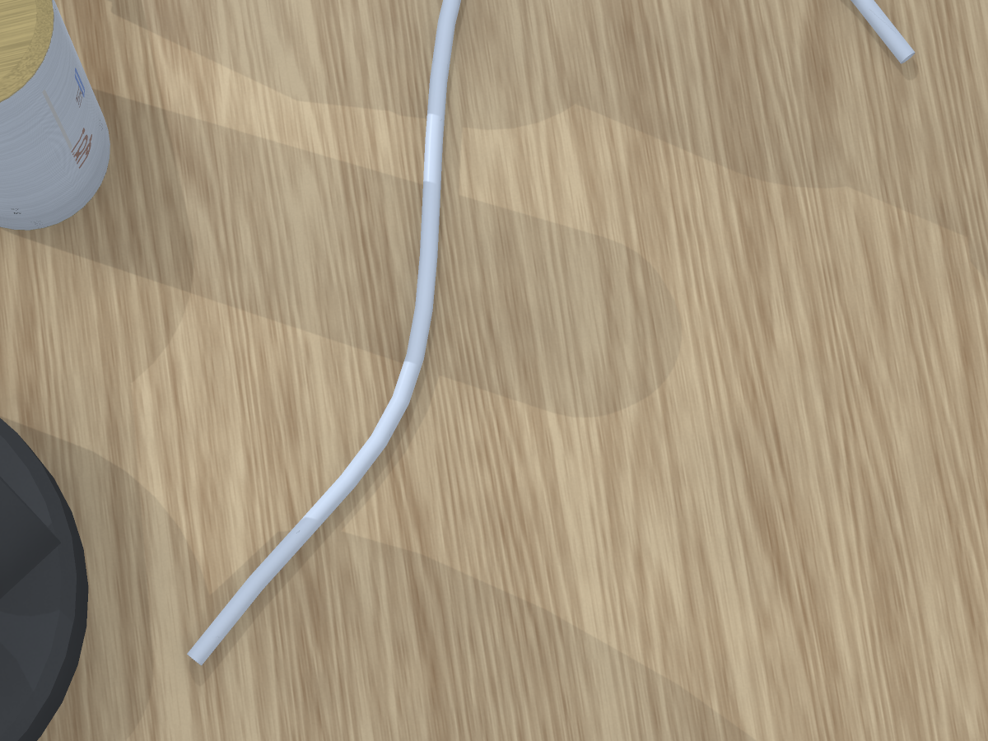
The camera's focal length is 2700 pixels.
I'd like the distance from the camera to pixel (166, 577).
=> 0.837 meters
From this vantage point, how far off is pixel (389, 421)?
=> 0.843 meters
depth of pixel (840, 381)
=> 0.853 meters
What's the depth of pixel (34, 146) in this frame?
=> 0.779 meters
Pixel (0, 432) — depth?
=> 0.811 meters
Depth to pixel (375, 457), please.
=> 0.842 meters
